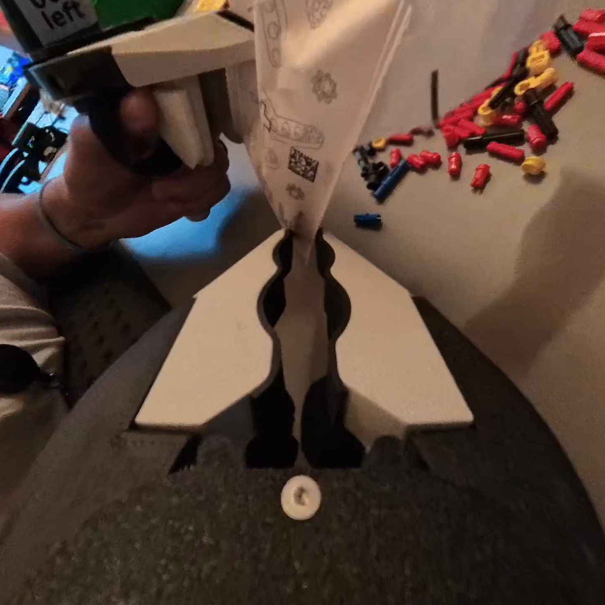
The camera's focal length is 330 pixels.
### What depth would a depth sensor at the camera report for the spot at (521, 409), in meters? Return JSON.
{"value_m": 0.07}

### Report the point-to-point distance between the spot at (292, 7) and the spot at (116, 496). (in meters) Return JSON.
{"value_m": 0.11}

### what's the real distance the spot at (512, 274) to the spot at (521, 409)
(in meters) Return JSON.
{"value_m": 0.08}

### camera to the spot at (292, 7) distance pls
(in meters) Return JSON.
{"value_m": 0.07}

### Please report how much more distance separates the camera from the spot at (44, 393) than from the spot at (463, 415). (in meters) Return JSON.
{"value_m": 0.20}

### Quick check: how far is the spot at (329, 371) from the spot at (463, 415), in meters? Return JSON.
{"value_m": 0.03}

### Given the spot at (116, 496) and the spot at (512, 274), return the one farther from the camera. Return JSON.
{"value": "spot at (512, 274)"}

